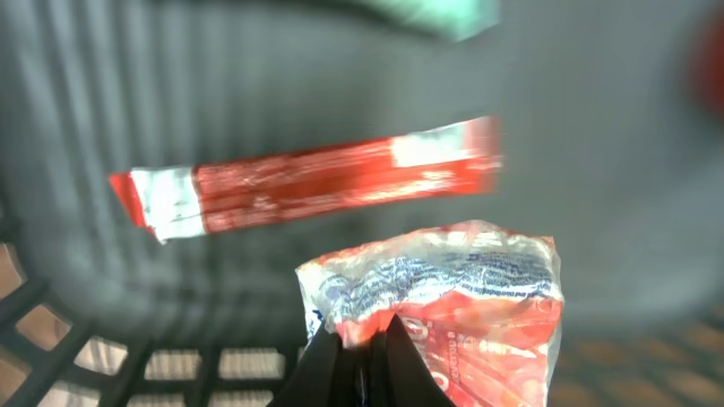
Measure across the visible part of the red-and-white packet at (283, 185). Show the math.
Real span ≈ 15.6 cm
Edge pixels: (126, 208), (498, 154)
Span in pixels = sqrt((498 - 126)^2 + (208 - 154)^2) = 376 px
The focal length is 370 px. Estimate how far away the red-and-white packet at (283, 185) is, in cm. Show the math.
Distance = focal length * real span / span in pixels = 370 * 15.6 / 376 = 15.4 cm
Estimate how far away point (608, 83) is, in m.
0.155
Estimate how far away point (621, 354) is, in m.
0.188
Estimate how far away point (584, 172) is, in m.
0.171
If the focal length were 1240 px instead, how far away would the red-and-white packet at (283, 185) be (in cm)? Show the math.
Distance = focal length * real span / span in pixels = 1240 * 15.6 / 376 = 51.4 cm
